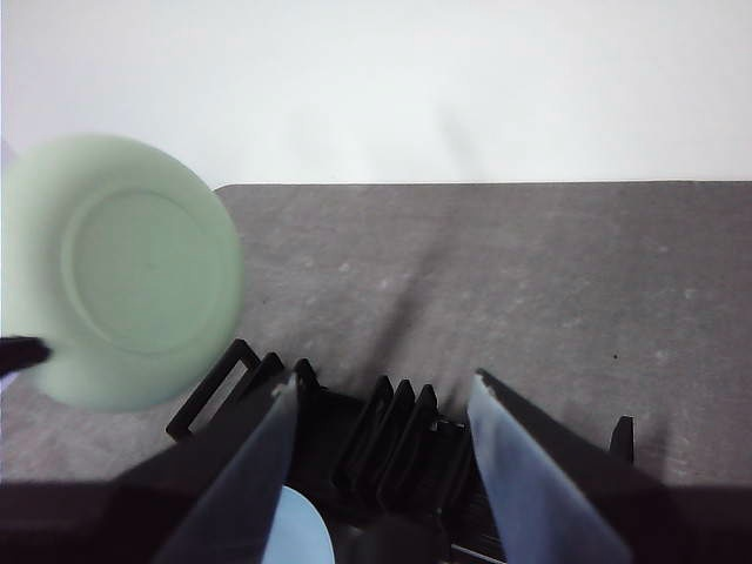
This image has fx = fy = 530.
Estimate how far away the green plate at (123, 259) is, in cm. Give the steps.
Actual span ≈ 16.5 cm
Opposite edges: (120, 409), (123, 139)
Apparent span = √((123 - 120)² + (409 - 139)²) = 270 px
Depth = focal length · actual span / apparent span = 530 · 16.5 / 270 = 32.4 cm
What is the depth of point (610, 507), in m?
0.069
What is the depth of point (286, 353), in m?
0.662
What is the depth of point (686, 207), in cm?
63.3
